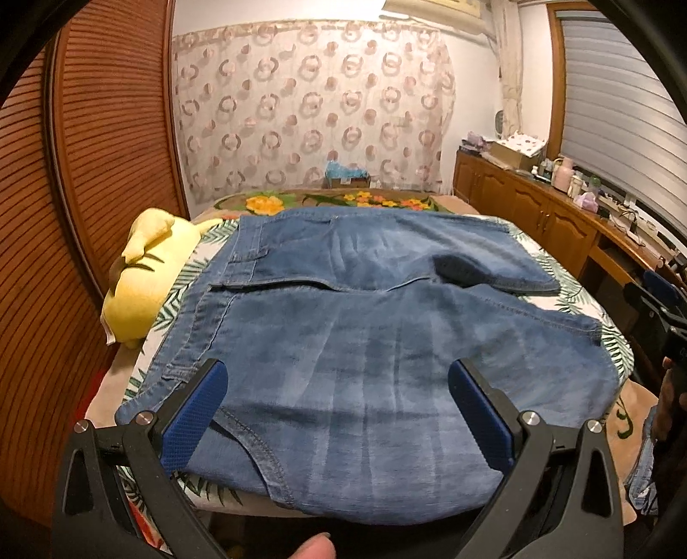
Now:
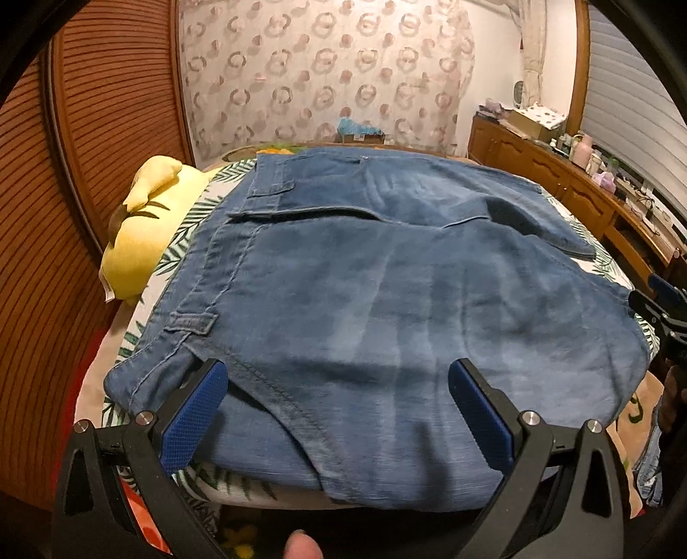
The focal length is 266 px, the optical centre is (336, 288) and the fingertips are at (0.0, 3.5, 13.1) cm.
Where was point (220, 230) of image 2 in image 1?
[204, 297]
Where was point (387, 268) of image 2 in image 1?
[332, 331]
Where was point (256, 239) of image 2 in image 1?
[231, 308]
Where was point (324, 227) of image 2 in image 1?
[283, 298]
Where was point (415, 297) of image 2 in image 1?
[352, 355]
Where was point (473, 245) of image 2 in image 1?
[411, 306]
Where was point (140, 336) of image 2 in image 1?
[142, 381]
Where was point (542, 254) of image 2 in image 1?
[486, 304]
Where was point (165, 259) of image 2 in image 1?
[160, 318]
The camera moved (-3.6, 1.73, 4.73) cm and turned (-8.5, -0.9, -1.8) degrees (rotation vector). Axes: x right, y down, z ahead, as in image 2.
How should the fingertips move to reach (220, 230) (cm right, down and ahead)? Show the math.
Same point in image 1: (204, 297)
Lens distortion: too large to triangulate
Depth by eye ≈ 21.2 cm
Right of the camera ≈ -10.1 cm
Down from the camera ≈ -5.0 cm
From the fingertips = (right, down, depth) − fingertips = (-10.1, -5.0, 21.2) − (0.0, 3.5, 13.1) = (-10.1, -8.5, 8.1) cm
If I closed now, would that point be between the fingertips? no
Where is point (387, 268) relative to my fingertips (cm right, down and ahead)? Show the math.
Same point in image 1: (332, 331)
Lens distortion: small
With the camera's turn undone = (332, 331) rotated by (8.5, 0.9, 1.8) degrees = (335, 291)
Disparity in x = 335 − 387 = -52 px
Pixels from centre = 335 − 336 = -1 px
Depth = (focal length × move right − pixels from centre × move ahead) / disparity = (266 × (-3.6) − (-1) × 4.73) / (-52) = (-957.6 − (-4.73)) / (-52) = -952.87 / (-52) = 18.3 cm
Right of the camera = (x − centre x) × depth / focal length = (387 − 336) × 18.3 / 266 = 3.5 cm
Down from the camera = (y − centre y) × depth / focal length = (268 − 288) × 18.3 / 266 = -1.4 cm
From the fingertips = (right, down, depth) − fingertips = (3.5, -1.4, 18.3) − (0.0, 3.5, 13.1) = (3.5, -4.9, 5.2) cm
If I closed now, would that point be between the fingertips? no
